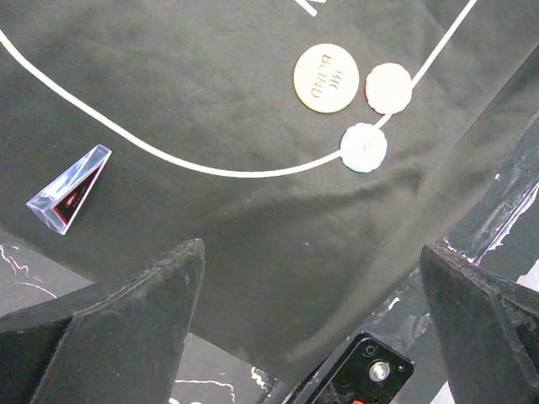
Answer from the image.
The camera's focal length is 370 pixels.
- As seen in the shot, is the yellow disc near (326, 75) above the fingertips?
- Yes.
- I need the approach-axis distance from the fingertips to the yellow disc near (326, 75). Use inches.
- The yellow disc near (326, 75) is 6.8 in ahead.
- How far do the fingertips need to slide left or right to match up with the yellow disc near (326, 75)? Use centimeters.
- Probably 1.0 cm to the right.
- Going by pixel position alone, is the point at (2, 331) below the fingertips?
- Yes.
